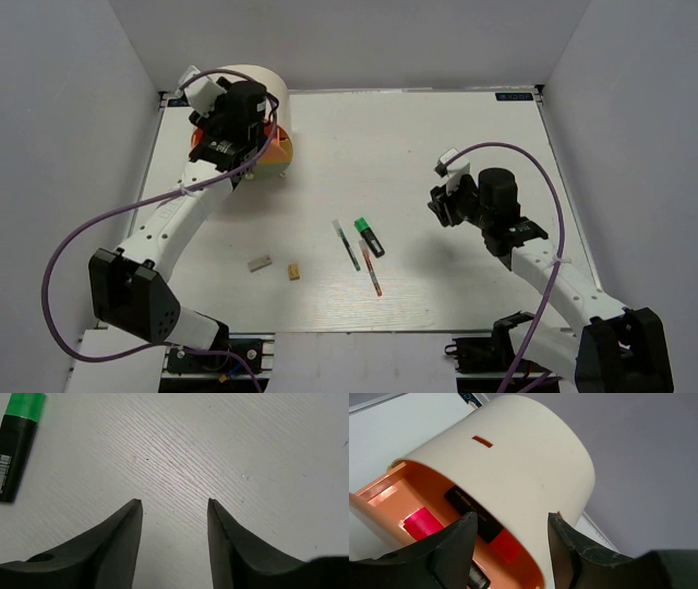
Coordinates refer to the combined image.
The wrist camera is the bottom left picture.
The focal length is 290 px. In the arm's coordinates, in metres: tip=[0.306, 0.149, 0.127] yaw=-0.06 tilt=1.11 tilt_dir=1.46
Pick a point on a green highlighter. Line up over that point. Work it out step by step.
Green highlighter: at (12, 445)
Spot straight below the gripper: (164, 520)
Offset right in the image ≈ -0.132 m
Offset up in the image ≈ 0.059 m
Image right, in the arm's axes = (cos(yaw), sin(yaw)) = (cos(-0.06), sin(-0.06)) = (0.998, -0.060)
Image up, in the arm's axes = (-sin(yaw), cos(yaw)) = (0.060, 0.998)
Move = offset right × image right + offset up × image up = -0.132 × (0.998, -0.060) + 0.059 × (0.060, 0.998) = (-0.128, 0.067) m
Goal = tip + move = (0.306, 0.149) + (-0.128, 0.067) = (0.178, 0.216) m
Distance to move = √((-0.128)² + 0.067²) = 0.144 m
Lined up before the move (within 0.02 m)? 0.144 ≥ 0.02, so no
